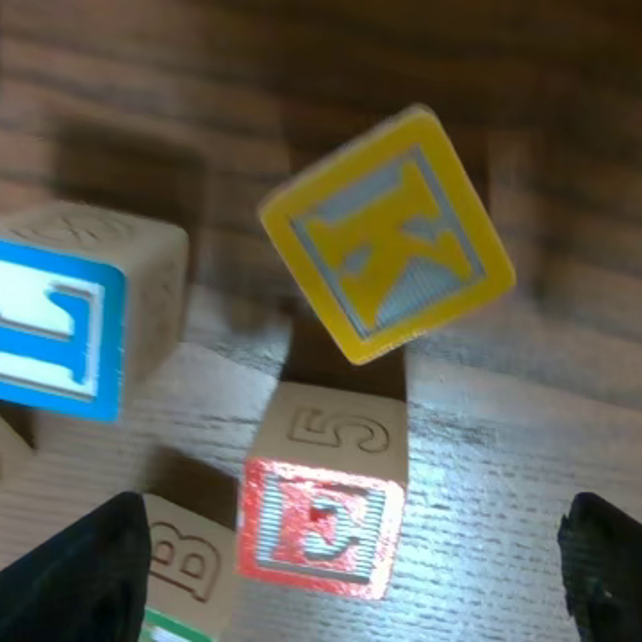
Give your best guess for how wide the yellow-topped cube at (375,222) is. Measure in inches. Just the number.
1.2
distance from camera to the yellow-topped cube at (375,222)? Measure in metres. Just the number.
0.086
